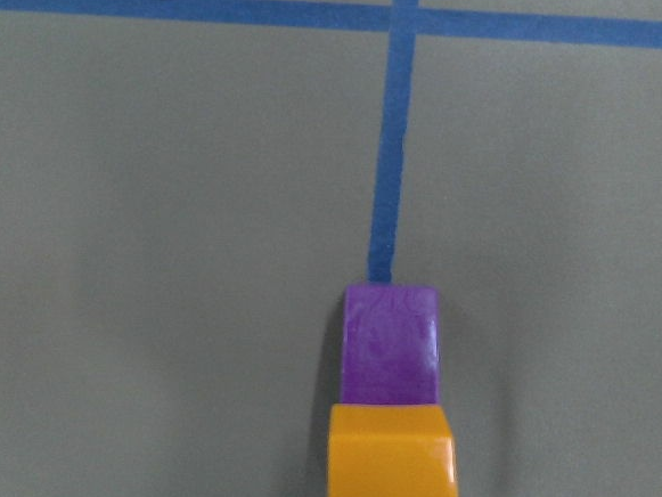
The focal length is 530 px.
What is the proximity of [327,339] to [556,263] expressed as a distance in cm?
9.0

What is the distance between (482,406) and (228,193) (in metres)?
0.126

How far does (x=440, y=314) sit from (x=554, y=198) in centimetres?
6.0

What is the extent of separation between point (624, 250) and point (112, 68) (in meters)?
0.208

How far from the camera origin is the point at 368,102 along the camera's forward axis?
20.0 cm

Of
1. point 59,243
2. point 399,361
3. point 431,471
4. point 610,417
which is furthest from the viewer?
point 59,243

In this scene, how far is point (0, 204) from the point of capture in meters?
0.215

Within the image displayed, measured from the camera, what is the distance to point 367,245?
0.200 m

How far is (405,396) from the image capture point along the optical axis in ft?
0.546

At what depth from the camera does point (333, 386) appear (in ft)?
0.658

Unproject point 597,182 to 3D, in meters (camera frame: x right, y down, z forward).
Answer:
(0.098, -0.024, 0.192)

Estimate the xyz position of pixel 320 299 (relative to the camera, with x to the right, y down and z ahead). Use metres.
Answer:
(-0.004, 0.019, 0.202)

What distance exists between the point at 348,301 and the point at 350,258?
0.092ft

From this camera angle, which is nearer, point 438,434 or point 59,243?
point 438,434

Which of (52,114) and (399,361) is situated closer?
(399,361)

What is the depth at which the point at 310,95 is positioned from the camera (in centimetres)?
20.3

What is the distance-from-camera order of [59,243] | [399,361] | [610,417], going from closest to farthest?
[399,361]
[610,417]
[59,243]

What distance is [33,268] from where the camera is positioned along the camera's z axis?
0.213 metres

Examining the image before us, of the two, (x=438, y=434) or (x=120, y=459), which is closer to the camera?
(x=438, y=434)

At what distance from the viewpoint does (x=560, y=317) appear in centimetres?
19.3

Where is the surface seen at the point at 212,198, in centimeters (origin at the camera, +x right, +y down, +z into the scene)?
(-4.6, -1.9, 20.6)

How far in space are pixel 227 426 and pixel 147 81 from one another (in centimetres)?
13.8

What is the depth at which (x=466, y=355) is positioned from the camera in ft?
0.643
